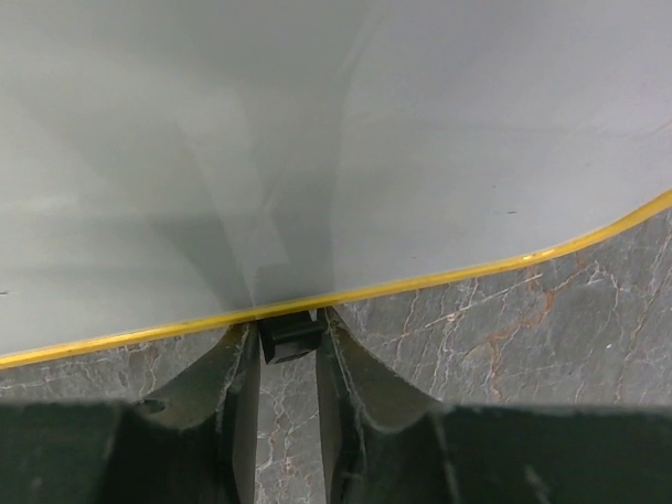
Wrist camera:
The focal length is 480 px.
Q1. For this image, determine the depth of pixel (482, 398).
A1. 7.8in

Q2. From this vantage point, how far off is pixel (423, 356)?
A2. 7.1in

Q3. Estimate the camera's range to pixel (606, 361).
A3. 8.3in

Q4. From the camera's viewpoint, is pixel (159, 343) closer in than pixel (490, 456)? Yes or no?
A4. no

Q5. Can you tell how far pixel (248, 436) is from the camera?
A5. 3.4in

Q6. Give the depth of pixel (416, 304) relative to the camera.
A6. 6.6in

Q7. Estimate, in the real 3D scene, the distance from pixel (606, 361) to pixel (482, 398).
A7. 2.2in

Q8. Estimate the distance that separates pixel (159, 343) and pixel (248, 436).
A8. 2.8in

